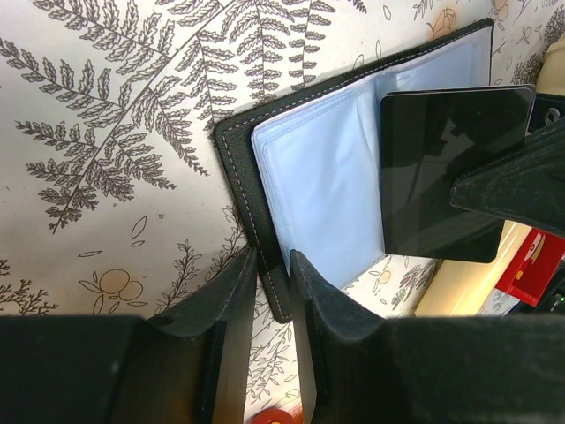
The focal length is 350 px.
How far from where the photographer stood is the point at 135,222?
121mm

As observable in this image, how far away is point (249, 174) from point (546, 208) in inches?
4.70

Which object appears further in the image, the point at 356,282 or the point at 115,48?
the point at 356,282

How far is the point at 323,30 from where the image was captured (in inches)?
5.22

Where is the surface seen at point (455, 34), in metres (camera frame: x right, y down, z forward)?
(0.087, -0.088, 0.166)

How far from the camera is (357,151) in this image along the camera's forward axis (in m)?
0.15

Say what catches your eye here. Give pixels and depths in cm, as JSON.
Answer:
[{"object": "thin black credit card", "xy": [442, 159], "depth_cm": 15.2}]

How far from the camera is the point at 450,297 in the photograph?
216 mm

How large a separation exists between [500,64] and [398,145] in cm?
9.8

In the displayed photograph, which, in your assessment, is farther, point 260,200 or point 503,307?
point 503,307

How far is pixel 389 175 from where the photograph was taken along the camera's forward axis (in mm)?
166

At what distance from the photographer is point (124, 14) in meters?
0.10

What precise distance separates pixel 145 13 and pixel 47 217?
0.226 feet

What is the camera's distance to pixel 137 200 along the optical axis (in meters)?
0.12

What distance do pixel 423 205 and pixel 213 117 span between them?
4.27 inches

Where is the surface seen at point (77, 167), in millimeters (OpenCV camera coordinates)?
(-62, -15, 106)

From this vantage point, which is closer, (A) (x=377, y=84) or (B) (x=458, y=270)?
(A) (x=377, y=84)

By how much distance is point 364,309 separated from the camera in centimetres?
8.4
